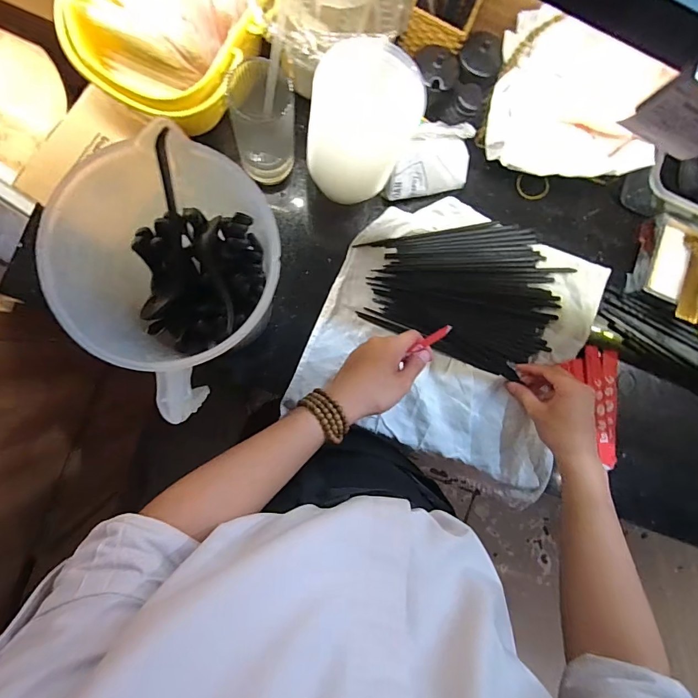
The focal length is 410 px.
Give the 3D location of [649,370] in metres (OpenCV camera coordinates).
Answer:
(0.459, 0.032, 0.634)

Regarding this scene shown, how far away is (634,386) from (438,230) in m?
0.377

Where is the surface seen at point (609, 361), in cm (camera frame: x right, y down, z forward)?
(38.6, 1.9, 61.4)

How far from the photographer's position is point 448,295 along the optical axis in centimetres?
59.1

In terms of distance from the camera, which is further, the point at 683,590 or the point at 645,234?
the point at 683,590

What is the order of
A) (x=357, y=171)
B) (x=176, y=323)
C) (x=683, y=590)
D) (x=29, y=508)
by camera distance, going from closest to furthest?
(x=176, y=323)
(x=357, y=171)
(x=29, y=508)
(x=683, y=590)

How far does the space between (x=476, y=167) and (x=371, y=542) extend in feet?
1.720

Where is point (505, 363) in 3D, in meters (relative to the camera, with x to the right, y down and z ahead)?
(0.225, 0.021, 0.593)

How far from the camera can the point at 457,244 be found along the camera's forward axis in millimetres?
591

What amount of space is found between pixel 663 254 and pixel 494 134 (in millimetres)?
320

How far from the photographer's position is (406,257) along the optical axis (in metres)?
0.581

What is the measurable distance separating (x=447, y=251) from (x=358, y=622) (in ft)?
1.551

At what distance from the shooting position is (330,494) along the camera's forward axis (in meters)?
0.413

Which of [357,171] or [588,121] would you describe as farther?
[588,121]

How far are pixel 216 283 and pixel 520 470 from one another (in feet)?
1.579

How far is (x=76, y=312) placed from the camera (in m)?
0.314

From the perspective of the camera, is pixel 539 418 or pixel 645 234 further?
pixel 645 234

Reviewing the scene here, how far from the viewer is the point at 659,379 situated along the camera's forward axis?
61.6cm

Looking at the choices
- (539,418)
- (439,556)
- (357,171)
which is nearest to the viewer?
(439,556)

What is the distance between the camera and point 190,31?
448 mm

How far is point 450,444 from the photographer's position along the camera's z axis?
1.901ft

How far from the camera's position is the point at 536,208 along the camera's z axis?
2.023 feet

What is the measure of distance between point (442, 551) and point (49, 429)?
2.420 feet
